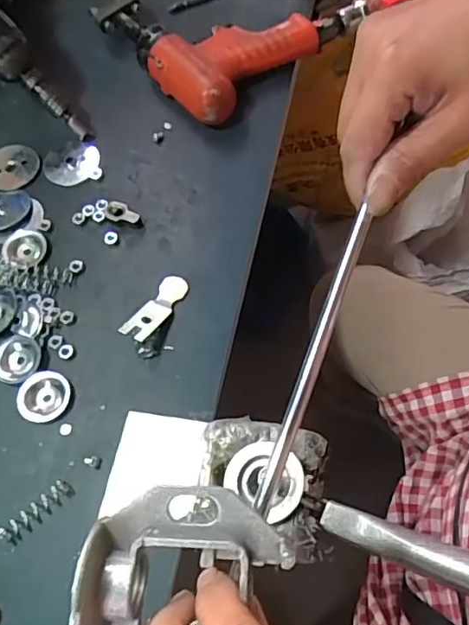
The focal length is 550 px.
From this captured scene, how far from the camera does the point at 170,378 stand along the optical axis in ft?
1.253

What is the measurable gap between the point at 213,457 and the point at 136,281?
158mm

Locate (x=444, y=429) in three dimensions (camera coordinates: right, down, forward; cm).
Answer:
(20.2, 11.4, 50.1)

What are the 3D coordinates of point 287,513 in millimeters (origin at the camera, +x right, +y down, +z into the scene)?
(31, 115, 303)

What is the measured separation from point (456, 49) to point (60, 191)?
34.7 centimetres

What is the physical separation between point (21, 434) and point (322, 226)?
0.692m

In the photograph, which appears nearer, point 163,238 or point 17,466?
point 17,466

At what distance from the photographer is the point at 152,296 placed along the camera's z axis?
16.39 inches

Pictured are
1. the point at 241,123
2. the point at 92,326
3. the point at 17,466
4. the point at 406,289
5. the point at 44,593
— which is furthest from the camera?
the point at 406,289

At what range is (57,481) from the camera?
1.180 ft

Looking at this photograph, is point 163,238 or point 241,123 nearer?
point 163,238

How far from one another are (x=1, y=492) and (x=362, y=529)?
0.757 feet

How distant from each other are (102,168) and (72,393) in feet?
0.656

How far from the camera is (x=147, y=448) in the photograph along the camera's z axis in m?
0.363

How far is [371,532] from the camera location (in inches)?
11.47

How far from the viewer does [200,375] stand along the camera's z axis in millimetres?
384

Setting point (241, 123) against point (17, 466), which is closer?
point (17, 466)

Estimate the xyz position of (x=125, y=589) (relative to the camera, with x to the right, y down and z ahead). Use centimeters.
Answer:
(-3.8, 10.1, 19.6)

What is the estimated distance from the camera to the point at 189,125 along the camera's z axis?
1.625 feet

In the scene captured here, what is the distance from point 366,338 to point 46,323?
0.967 ft

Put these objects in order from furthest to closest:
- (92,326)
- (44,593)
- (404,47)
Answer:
(92,326)
(44,593)
(404,47)

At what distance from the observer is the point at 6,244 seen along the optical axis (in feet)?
1.456

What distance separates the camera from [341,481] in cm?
91.1
